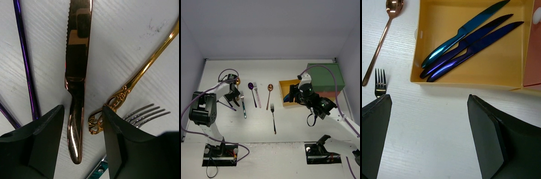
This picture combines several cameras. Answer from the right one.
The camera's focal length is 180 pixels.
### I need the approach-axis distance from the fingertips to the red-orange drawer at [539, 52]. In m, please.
0.083 m.

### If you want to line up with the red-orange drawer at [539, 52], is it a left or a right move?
Right.

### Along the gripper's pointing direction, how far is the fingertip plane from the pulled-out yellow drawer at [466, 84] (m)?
0.114 m.

